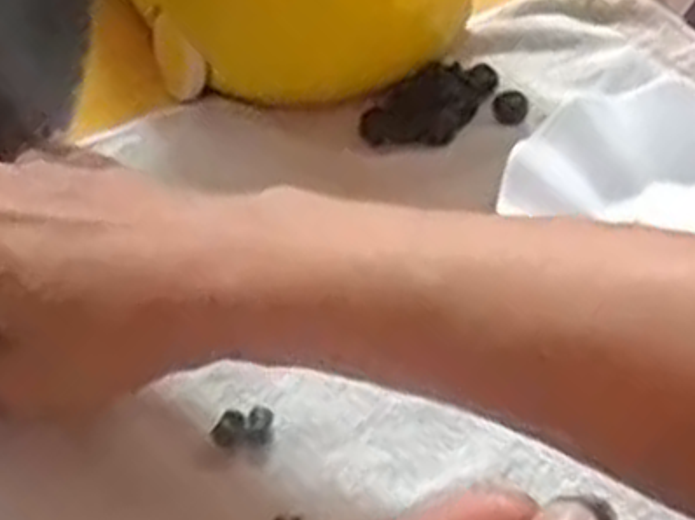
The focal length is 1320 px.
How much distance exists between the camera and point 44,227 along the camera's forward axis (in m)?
0.39

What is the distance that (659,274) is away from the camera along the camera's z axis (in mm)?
353

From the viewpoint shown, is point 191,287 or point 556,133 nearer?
point 191,287

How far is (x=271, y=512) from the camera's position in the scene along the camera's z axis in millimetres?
432

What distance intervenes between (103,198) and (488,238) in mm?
118

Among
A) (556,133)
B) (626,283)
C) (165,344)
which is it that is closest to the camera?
(626,283)

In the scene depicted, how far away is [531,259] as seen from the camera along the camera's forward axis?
1.187ft

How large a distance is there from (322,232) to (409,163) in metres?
0.18

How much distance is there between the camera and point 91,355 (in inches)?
15.62

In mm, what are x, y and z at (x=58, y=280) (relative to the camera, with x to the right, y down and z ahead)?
(-84, 6, 382)

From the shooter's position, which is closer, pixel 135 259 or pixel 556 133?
pixel 135 259

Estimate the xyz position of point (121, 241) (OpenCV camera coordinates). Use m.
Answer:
(-0.066, -0.005, 0.385)

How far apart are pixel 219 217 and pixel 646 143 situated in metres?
0.24

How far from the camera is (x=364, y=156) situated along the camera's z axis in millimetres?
544

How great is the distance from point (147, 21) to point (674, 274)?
0.991 feet

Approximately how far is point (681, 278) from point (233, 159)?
0.24 m

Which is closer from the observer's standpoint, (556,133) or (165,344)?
(165,344)

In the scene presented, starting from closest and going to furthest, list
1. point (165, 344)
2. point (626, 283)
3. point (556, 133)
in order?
point (626, 283) < point (165, 344) < point (556, 133)

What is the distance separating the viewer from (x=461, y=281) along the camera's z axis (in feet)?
1.19

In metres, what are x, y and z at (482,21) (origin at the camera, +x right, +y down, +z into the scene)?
(0.064, -0.113, 0.624)

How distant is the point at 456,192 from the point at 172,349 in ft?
0.62

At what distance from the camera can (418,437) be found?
45.8 centimetres

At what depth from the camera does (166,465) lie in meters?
0.44
